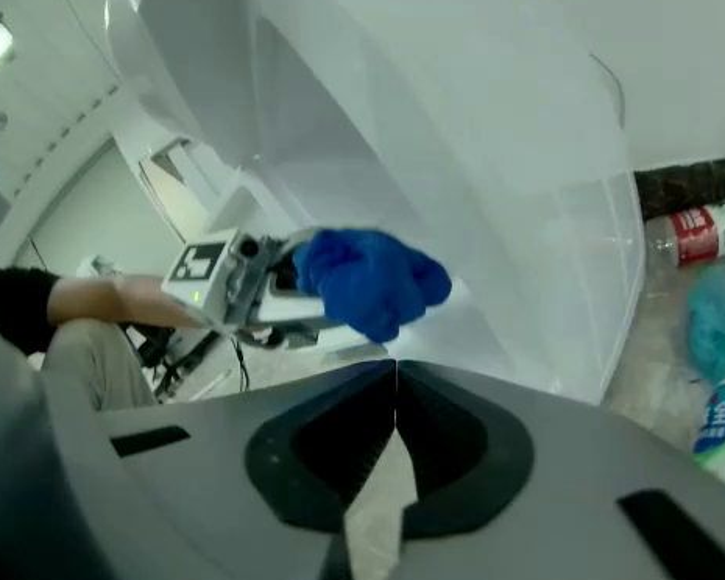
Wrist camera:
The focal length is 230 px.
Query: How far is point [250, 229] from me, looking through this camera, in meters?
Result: 0.395 meters
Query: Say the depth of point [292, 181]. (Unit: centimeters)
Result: 27.7 centimeters
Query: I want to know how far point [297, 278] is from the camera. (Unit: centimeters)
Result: 22.4 centimeters
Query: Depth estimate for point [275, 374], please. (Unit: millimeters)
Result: 713 millimeters
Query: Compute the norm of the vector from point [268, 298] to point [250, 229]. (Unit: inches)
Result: 10.1 inches
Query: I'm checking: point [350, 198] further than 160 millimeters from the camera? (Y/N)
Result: Y
